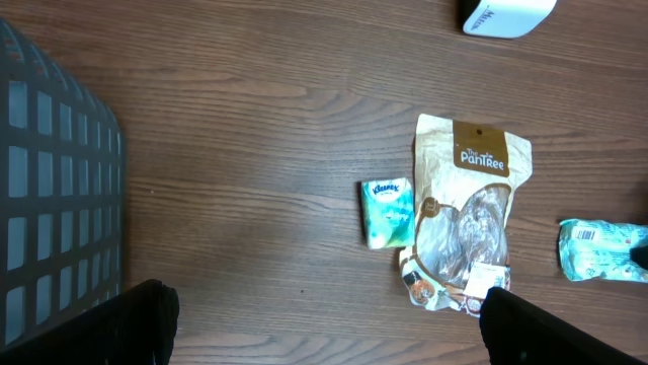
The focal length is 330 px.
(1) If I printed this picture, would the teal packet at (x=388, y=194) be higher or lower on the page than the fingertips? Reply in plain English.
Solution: In the picture, the teal packet at (x=388, y=194) appears higher than the fingertips.
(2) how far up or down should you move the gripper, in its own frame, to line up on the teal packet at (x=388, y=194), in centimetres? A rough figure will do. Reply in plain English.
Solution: In the tool frame, the vertical correction needed to align with the teal packet at (x=388, y=194) is 10 centimetres down.
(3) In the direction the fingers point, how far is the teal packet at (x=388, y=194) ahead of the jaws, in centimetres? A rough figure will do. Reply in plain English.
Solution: The teal packet at (x=388, y=194) lies ahead of the gripper tips, along the gripper axis, by 25 centimetres.
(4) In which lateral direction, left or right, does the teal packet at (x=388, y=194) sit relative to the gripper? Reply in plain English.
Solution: To line up with the teal packet at (x=388, y=194), the gripper must shift right.
